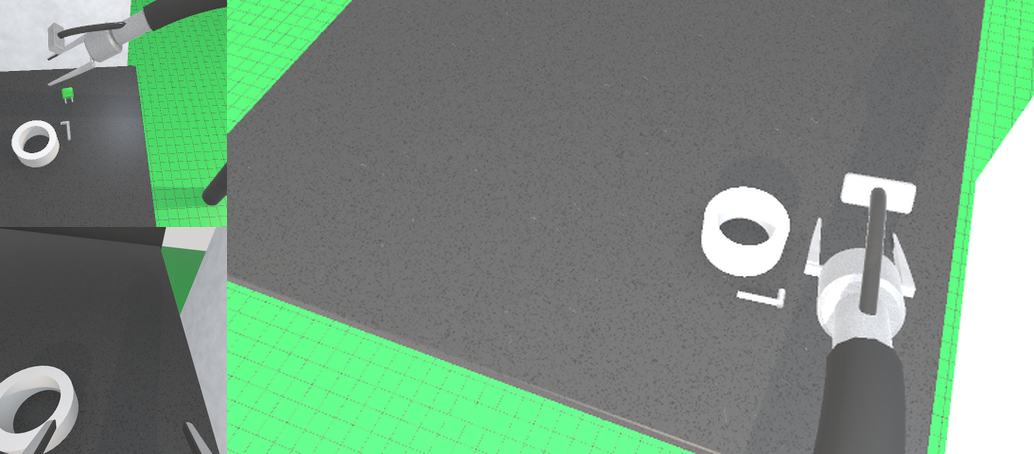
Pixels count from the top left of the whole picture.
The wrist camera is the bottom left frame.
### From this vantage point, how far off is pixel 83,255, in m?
Close to 0.724 meters.

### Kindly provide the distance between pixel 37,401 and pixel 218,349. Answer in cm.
Roughly 73.7 centimeters.

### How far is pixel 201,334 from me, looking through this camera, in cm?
Pixel 201,334 sits about 85.0 centimeters away.

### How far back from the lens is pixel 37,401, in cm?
Somewhere near 26.0 centimeters.

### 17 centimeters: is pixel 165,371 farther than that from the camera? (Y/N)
Y

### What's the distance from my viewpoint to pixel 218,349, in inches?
26.4 inches, roughly.

